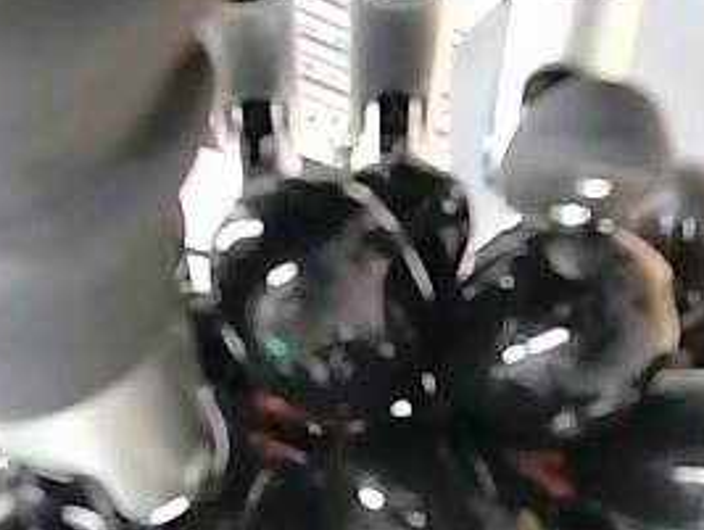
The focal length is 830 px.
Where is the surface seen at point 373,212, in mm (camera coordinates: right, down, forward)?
(2, -6, 95)

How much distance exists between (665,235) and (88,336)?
3.19 inches

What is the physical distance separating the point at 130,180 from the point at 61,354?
15 millimetres

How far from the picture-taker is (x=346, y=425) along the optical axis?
0.283ft

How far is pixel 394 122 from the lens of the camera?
0.470 feet

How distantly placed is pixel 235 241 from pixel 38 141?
49 mm

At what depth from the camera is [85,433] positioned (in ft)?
0.22

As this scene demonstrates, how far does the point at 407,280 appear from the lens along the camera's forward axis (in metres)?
0.09

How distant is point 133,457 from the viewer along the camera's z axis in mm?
72

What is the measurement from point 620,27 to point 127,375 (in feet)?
0.25

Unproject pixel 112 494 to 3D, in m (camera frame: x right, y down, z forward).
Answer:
(-0.023, 0.022, 0.078)

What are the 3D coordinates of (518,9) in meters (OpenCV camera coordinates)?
(0.020, -0.032, 0.112)

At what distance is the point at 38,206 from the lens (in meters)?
0.05

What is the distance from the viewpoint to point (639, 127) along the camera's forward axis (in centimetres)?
9.5

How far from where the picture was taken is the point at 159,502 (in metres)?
0.08

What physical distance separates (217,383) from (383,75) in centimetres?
6.9

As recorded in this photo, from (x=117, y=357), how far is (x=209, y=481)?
0.02 meters

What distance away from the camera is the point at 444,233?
0.376ft
